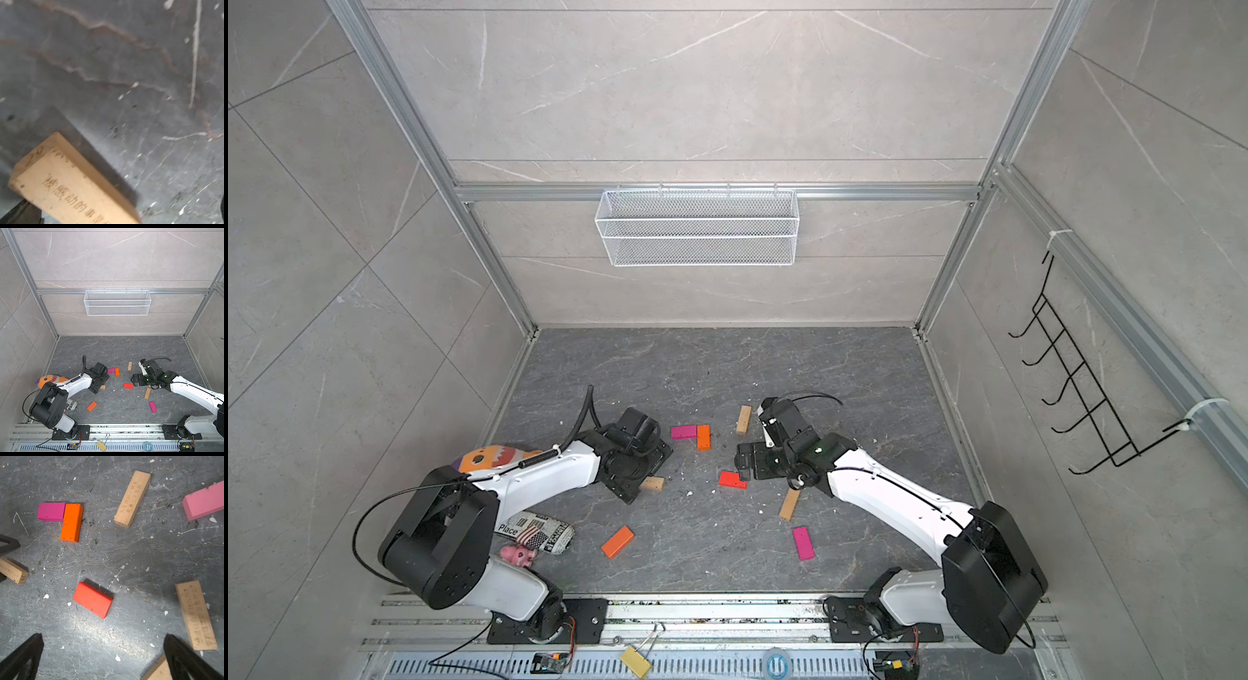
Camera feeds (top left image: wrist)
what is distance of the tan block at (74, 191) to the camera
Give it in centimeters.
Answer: approximately 9.5 cm
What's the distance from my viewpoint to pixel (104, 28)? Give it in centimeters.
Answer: approximately 8.3 cm
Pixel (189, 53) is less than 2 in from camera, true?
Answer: no
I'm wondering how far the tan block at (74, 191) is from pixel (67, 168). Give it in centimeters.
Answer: approximately 1.3 cm
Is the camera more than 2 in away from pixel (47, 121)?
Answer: yes
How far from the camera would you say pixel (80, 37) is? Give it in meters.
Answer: approximately 0.083 m
